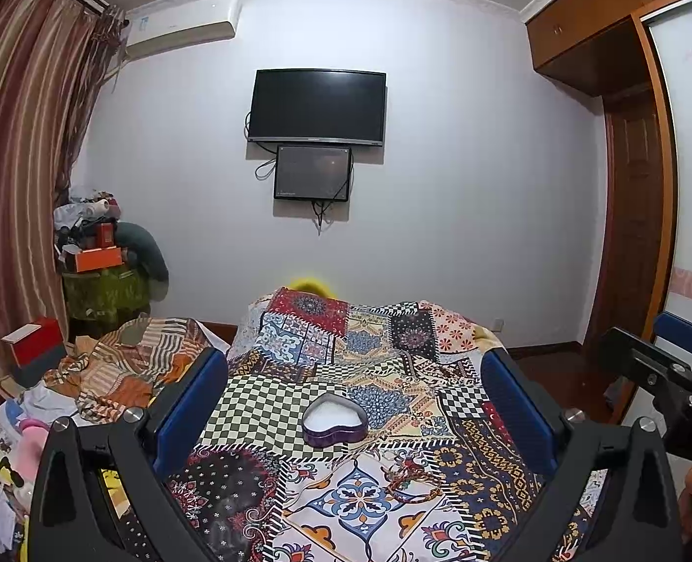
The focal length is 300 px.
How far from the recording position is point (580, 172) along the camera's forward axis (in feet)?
5.186

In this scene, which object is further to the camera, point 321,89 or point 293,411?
point 321,89

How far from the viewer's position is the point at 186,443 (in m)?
0.078

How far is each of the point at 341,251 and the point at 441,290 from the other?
638 mm

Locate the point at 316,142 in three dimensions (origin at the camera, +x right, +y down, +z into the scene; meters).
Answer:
(-0.156, -0.722, 1.469)

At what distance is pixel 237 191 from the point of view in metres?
1.565

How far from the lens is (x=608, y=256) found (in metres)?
1.550

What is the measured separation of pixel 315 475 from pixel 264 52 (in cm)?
195.4

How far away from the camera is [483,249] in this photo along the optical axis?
5.566 ft

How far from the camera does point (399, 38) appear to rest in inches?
53.83

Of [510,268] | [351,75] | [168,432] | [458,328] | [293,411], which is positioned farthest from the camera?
[510,268]

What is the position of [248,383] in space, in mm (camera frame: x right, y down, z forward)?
(-177, 188, 512)

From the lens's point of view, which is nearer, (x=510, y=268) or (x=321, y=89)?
(x=321, y=89)

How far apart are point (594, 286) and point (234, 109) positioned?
2754mm

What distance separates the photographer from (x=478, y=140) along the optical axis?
1533 millimetres

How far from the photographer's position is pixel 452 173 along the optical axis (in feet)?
5.187

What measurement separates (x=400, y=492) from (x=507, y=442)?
0.222m

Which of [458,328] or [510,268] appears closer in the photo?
[458,328]

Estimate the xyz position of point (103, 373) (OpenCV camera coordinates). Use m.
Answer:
(-0.746, 0.297, 0.678)

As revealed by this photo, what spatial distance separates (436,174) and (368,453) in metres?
1.552

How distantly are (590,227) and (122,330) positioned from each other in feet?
9.458

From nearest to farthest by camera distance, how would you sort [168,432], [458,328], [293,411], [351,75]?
1. [168,432]
2. [293,411]
3. [458,328]
4. [351,75]

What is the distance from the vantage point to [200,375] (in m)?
0.095
